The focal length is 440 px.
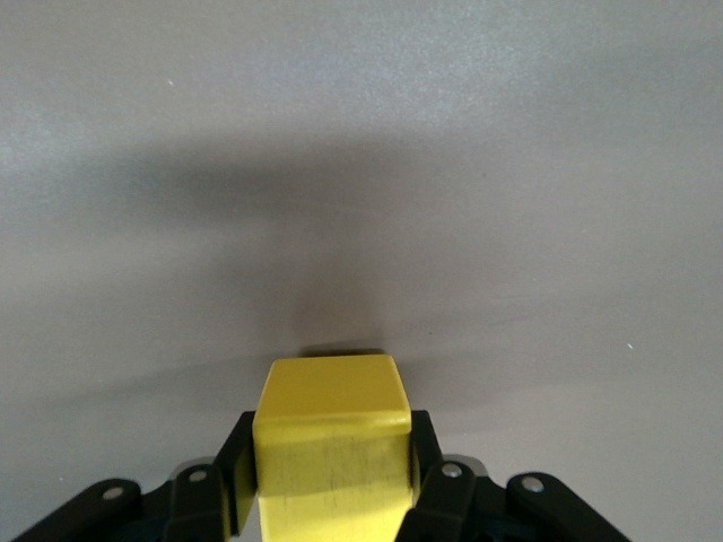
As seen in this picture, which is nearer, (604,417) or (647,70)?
(647,70)

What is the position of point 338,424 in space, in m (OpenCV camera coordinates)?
(-0.008, 0.047, 0.135)

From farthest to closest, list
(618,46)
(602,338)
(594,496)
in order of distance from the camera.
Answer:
(594,496) > (602,338) > (618,46)

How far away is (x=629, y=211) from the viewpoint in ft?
0.554

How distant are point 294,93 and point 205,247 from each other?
6.8 cm

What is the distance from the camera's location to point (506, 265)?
0.175 meters

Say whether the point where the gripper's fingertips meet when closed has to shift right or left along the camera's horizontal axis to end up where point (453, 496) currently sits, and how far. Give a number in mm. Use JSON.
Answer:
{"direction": "right", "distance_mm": 32}

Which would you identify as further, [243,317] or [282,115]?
[243,317]

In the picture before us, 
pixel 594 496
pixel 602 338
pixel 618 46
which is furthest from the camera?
pixel 594 496

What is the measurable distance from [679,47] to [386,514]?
18.7cm

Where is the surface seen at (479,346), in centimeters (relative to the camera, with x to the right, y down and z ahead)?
(4.9, 3.1, 18.6)

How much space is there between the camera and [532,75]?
15.3 cm

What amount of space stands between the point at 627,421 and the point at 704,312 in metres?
0.059

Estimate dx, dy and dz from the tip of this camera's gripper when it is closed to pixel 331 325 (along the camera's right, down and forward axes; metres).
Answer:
(-0.003, -0.038, 0.019)

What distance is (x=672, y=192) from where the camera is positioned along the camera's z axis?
6.56 inches

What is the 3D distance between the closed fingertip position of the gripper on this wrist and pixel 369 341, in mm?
40

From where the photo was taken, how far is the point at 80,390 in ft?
0.624

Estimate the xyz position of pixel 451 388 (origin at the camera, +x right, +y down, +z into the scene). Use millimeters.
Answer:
(38, 51, 192)

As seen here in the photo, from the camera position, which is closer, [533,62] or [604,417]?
[533,62]

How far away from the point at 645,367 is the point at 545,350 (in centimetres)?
4.7

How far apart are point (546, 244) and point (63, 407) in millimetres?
219

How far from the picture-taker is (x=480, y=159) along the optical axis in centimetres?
16.2

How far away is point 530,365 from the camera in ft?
0.621

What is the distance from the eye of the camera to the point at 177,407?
194 millimetres

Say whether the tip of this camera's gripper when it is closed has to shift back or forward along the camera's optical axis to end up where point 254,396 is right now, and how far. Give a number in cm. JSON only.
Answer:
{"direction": "forward", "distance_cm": 2.8}

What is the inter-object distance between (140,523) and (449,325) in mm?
125

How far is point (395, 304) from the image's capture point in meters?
0.179
